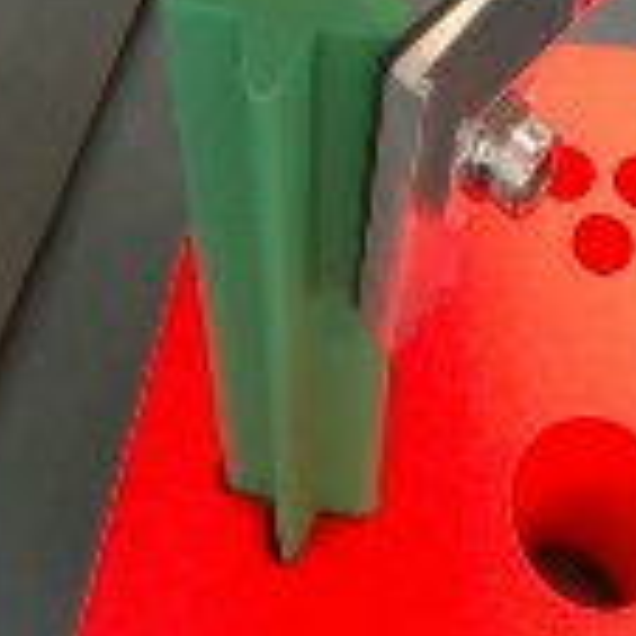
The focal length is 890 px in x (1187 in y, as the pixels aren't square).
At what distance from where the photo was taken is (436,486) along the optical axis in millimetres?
199

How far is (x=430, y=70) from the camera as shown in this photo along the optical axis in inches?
4.18

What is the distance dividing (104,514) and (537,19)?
0.190 metres

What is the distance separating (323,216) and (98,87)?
218mm

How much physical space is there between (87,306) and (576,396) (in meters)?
0.163

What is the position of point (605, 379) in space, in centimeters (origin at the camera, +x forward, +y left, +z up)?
(20.8, -6.6, -1.1)

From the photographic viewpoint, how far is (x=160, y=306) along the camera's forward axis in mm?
290

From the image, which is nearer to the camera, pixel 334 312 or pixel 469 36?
pixel 469 36

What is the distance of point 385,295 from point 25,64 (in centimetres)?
22.4

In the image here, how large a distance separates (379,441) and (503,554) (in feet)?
0.120

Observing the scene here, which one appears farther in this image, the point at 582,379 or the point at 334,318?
the point at 582,379

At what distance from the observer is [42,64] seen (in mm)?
313

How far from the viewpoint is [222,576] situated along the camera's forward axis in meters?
0.193

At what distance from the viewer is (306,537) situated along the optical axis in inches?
7.66

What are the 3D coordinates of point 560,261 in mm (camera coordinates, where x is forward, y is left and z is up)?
(225, -60, 10)

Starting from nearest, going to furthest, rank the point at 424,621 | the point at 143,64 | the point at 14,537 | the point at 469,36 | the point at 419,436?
1. the point at 469,36
2. the point at 424,621
3. the point at 419,436
4. the point at 14,537
5. the point at 143,64

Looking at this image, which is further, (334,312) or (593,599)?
(593,599)

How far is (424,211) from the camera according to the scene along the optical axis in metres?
0.115

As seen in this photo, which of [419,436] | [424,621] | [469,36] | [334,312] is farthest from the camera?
[419,436]

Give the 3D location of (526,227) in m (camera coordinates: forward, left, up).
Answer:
(0.231, -0.053, 0.017)

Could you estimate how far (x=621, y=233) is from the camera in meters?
0.230

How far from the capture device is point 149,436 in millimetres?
212

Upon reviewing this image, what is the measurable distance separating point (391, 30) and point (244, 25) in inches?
0.75
